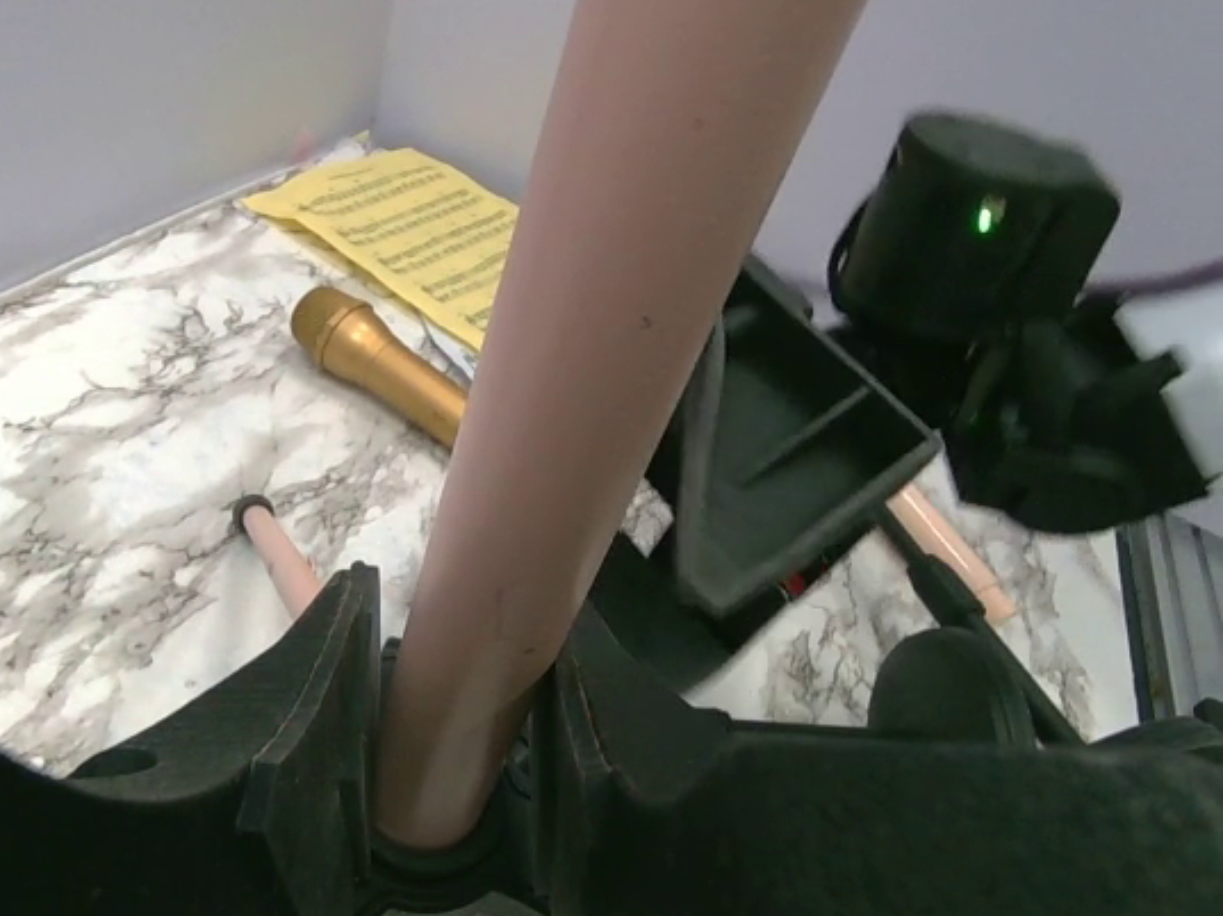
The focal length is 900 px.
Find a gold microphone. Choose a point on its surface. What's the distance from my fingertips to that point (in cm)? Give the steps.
Where the fingertips would meet: pixel (461, 596), depth ≈ 14.9 cm
Gold microphone: pixel (340, 329), depth ≈ 53.0 cm
Forward = object depth - fingertip depth = 53.0 - 14.9 = 38.1 cm
Right of the fingertips ≈ -8.9 cm
Down from the fingertips ≈ -11.0 cm
Distance = √(forward² + right² + down²) = √(38.1² + (-8.9)² + (-11.0)²) = 40.6 cm
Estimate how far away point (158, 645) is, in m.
0.39
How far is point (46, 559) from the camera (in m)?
0.41
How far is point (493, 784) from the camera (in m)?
0.12
